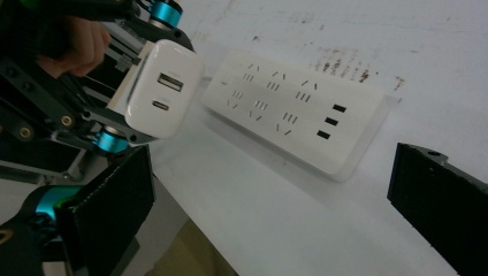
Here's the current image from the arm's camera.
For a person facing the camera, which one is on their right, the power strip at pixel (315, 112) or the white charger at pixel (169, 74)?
The white charger
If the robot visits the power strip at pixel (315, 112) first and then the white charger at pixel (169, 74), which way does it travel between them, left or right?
Left
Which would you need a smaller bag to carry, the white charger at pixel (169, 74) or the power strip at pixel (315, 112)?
The white charger
